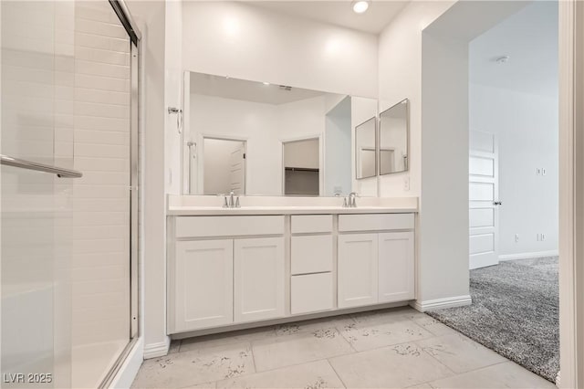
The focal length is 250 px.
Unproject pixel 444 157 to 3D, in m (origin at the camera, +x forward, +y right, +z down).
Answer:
(2.06, 1.24, -0.30)

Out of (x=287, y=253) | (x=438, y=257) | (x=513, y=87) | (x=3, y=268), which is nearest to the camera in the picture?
(x=3, y=268)

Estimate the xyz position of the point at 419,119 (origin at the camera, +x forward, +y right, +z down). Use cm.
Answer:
(202, 102, -60)

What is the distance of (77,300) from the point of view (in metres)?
1.43

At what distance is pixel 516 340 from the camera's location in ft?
4.99

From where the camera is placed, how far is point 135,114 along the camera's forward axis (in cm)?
136

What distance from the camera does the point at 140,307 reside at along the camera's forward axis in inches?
53.4

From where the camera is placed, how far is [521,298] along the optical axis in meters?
2.18

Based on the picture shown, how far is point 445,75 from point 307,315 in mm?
2190

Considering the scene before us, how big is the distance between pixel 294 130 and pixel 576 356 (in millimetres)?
2100

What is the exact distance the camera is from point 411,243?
2018 mm

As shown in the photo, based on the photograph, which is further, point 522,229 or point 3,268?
point 522,229

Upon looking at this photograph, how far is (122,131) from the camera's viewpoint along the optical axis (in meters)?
1.44

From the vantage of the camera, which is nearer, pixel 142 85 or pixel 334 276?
pixel 142 85

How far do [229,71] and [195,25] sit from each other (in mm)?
427

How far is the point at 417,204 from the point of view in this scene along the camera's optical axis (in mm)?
2031

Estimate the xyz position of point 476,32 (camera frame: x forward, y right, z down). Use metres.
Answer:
(2.02, 1.47, -1.29)

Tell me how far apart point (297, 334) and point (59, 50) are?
201cm

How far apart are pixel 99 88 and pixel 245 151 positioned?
1011mm

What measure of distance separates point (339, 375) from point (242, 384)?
48 cm

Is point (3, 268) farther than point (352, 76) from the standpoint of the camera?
No

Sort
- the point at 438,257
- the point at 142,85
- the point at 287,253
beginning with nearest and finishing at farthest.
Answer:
the point at 142,85, the point at 287,253, the point at 438,257

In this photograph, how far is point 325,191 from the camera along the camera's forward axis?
92.1 inches
